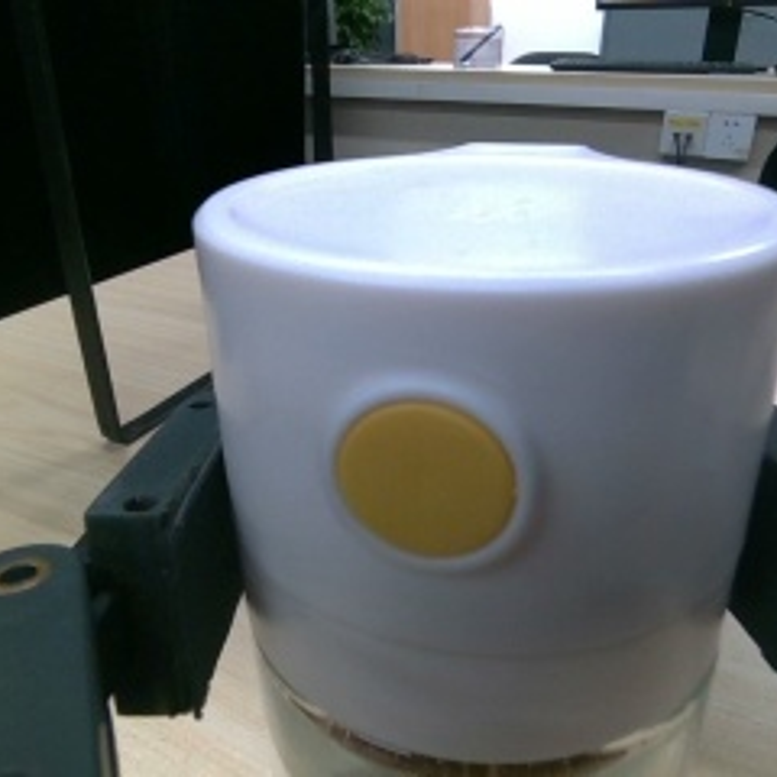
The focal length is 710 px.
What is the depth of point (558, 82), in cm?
144.3
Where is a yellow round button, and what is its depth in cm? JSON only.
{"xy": [422, 467], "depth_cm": 5.8}
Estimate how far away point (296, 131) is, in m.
1.405
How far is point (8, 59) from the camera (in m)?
1.250
